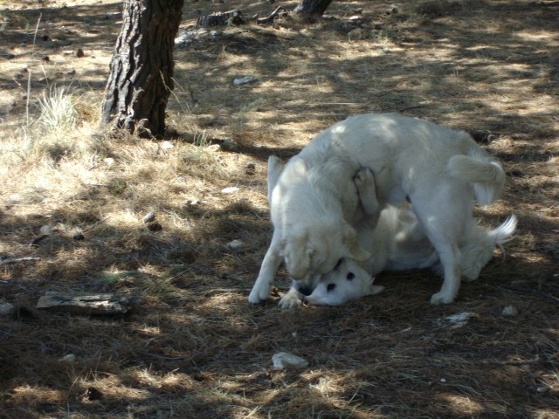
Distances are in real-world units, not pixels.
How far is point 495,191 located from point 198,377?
2247 millimetres

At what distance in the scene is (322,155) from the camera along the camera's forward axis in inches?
195

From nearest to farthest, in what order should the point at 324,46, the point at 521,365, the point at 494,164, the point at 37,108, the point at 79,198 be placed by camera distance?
1. the point at 521,365
2. the point at 494,164
3. the point at 79,198
4. the point at 37,108
5. the point at 324,46

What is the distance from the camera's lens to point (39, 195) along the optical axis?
6.34 metres

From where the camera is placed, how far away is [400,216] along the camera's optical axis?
5547mm

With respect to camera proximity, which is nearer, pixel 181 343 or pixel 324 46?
pixel 181 343

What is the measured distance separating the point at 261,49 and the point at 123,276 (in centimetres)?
631

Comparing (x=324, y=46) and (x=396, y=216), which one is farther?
(x=324, y=46)

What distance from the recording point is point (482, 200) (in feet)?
15.8

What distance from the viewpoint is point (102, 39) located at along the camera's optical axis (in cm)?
1179

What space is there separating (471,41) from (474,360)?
314 inches

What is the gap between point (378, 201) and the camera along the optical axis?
5051 mm

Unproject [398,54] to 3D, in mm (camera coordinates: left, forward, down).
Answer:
(-1696, 10500, -2205)

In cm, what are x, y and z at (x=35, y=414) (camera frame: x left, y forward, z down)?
(118, 356, 99)

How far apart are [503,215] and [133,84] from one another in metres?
3.63

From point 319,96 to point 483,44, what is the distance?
3268 millimetres

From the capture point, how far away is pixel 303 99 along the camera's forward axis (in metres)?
8.93

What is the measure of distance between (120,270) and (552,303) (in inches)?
115

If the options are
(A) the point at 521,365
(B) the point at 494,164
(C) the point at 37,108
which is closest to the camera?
(A) the point at 521,365

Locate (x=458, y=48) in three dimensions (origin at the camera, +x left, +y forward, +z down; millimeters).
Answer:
(-2589, 10648, -2325)

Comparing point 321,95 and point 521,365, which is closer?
point 521,365

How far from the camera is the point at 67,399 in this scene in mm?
3711

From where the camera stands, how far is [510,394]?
3.65 m
